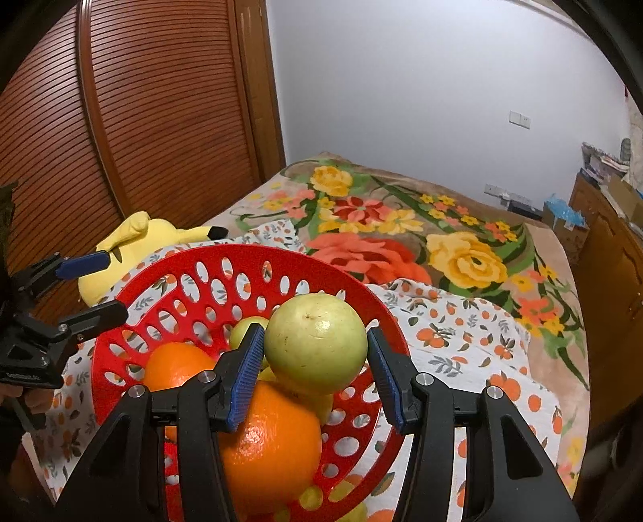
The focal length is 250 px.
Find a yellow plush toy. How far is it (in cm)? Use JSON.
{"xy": [139, 234], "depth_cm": 59.9}
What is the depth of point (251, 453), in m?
0.082
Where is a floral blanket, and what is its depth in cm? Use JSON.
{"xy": [382, 227], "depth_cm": 87.2}
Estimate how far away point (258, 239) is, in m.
0.722
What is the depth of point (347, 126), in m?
1.783
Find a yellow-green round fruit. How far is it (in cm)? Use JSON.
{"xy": [316, 343], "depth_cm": 10.1}
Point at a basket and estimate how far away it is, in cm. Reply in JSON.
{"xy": [211, 287], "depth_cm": 23.8}
